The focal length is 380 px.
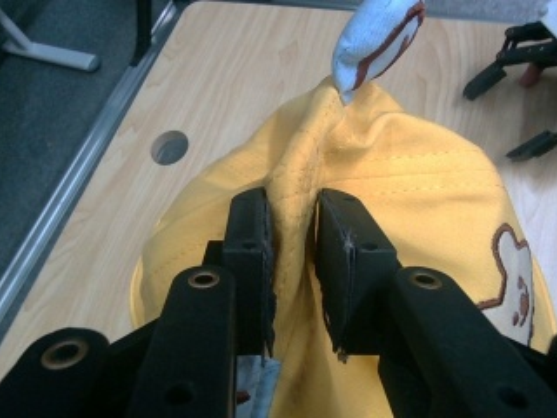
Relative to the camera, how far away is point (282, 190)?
0.330ft

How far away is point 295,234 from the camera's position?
9.8 centimetres

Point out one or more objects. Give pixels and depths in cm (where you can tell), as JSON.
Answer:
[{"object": "hat", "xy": [411, 190], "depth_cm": 12.7}, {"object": "small blue ear", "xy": [371, 40]}]

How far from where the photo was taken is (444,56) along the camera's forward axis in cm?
44.8

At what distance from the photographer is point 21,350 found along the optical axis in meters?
0.386

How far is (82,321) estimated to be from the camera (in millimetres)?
389

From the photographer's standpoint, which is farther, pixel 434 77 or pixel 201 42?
pixel 201 42

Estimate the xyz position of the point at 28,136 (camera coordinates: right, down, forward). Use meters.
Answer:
(-0.921, -0.267, 1.335)

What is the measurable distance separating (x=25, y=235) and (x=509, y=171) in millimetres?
1314

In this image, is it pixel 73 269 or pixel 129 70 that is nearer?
pixel 73 269

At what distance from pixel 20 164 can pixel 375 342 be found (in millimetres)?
1543

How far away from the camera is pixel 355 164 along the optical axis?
13.2 cm

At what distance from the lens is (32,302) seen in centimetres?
40.6

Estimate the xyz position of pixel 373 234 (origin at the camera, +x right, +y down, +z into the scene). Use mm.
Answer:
(20, 5, 83)

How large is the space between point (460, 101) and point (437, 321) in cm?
42.0

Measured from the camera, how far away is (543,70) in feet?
1.377

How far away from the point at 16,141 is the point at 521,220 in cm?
156.0

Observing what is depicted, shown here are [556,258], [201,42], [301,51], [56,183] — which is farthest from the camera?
[56,183]
